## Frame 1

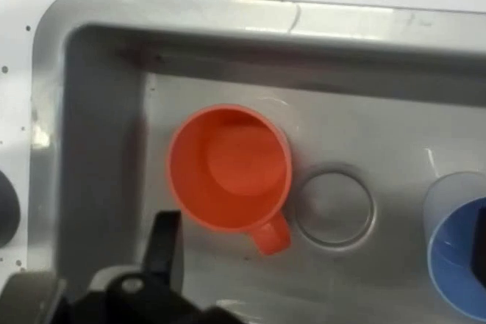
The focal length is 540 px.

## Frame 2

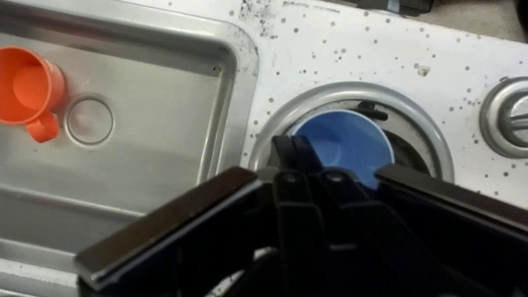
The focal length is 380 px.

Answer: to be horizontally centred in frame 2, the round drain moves right.
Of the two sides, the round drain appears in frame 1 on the right.
